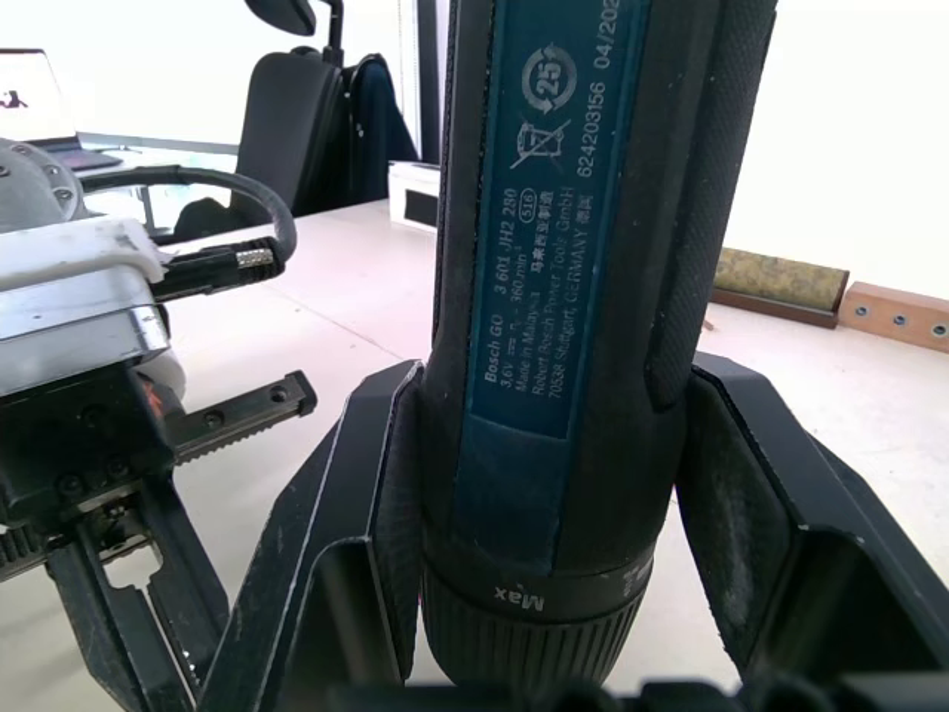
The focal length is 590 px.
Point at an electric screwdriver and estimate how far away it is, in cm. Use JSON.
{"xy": [598, 114], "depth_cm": 6.1}
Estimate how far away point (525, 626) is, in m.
0.08
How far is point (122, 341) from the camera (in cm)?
13.1
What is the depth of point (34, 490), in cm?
13.0
